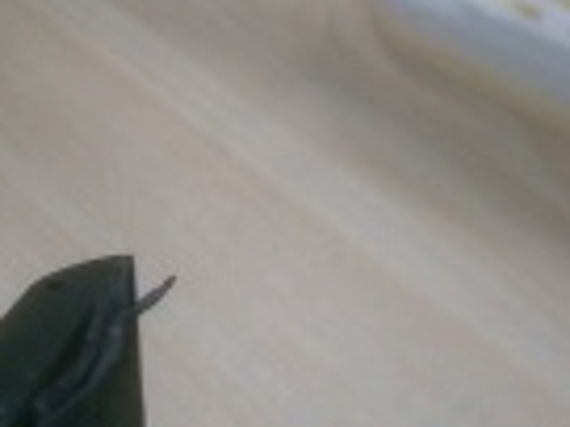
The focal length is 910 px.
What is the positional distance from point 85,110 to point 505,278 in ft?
0.475

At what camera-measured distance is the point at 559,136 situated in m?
0.261

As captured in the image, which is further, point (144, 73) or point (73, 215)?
point (144, 73)

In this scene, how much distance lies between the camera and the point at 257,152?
0.900ft

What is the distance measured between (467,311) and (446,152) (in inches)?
2.13

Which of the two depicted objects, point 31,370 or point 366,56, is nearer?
point 31,370

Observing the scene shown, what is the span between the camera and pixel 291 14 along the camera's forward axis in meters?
0.312

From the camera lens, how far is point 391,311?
0.767 ft

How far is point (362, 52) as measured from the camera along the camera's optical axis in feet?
0.968

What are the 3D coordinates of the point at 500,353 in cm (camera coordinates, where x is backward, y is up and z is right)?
(-22.1, -3.5, 5.3)

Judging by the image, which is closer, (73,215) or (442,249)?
(442,249)

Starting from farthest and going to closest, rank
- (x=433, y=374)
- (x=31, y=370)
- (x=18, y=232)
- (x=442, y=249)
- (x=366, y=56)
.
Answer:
(x=366, y=56) → (x=18, y=232) → (x=442, y=249) → (x=433, y=374) → (x=31, y=370)

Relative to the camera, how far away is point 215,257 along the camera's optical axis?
25.2cm

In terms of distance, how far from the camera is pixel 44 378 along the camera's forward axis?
2.95 inches

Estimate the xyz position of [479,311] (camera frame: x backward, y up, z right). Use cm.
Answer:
(-23.0, -2.5, 5.0)

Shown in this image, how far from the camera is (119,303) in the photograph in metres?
0.091

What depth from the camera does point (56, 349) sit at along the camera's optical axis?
0.259 ft

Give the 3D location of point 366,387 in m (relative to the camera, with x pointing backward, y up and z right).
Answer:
(-0.222, -0.043, 0.020)

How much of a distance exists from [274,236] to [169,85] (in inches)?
2.88

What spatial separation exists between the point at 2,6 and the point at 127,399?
280 mm

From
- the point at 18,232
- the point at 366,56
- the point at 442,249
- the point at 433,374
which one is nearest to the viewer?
the point at 433,374

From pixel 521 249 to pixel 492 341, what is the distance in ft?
0.097

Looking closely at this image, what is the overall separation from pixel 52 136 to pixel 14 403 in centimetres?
23.1
